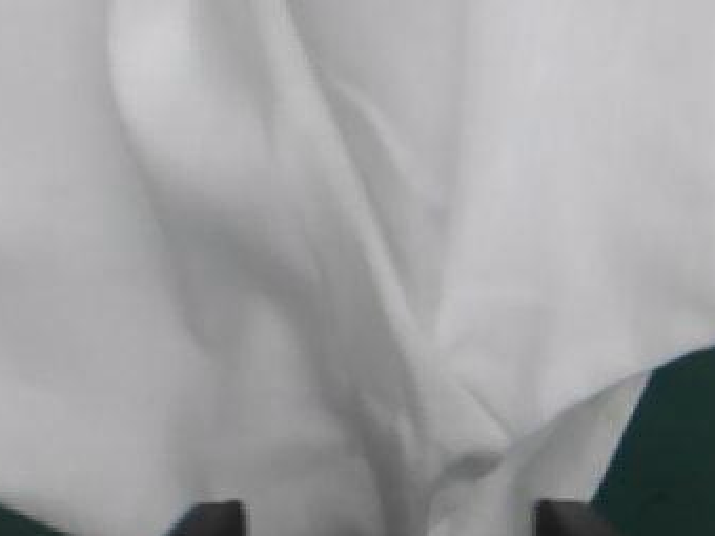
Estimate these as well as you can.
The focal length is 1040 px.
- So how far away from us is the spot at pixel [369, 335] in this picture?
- 6.6 in
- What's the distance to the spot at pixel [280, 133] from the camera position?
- 6.6 in
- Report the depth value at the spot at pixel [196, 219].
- 6.8 in
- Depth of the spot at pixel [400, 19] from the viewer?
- 6.3 in
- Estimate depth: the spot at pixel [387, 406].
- 6.6 in
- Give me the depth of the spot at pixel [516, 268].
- 6.4 in
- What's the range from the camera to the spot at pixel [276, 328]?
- 6.8 in
